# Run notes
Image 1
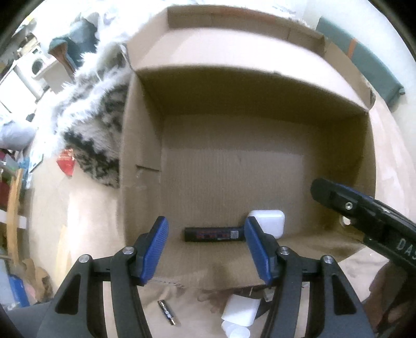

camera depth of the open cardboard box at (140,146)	5.6 in
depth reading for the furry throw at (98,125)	6.8 in
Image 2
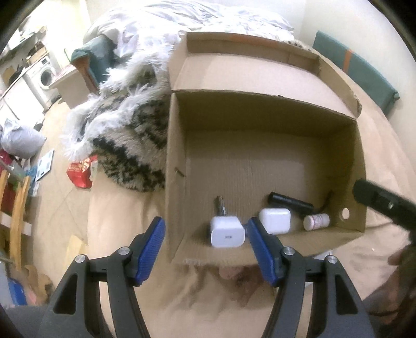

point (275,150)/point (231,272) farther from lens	Point (275,150)
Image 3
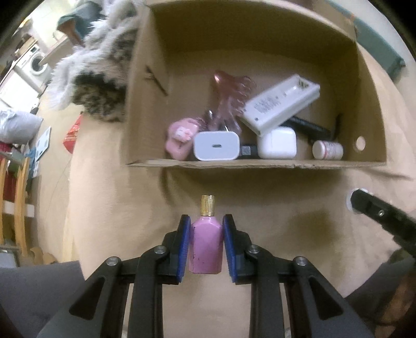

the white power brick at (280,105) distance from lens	6.4 in
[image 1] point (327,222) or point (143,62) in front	Point (143,62)
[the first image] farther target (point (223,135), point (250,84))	Point (223,135)
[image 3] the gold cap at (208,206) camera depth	4.3 in
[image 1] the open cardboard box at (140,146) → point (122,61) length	5.2 in
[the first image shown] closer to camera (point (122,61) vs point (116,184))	Point (122,61)
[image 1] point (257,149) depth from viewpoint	8.4 in
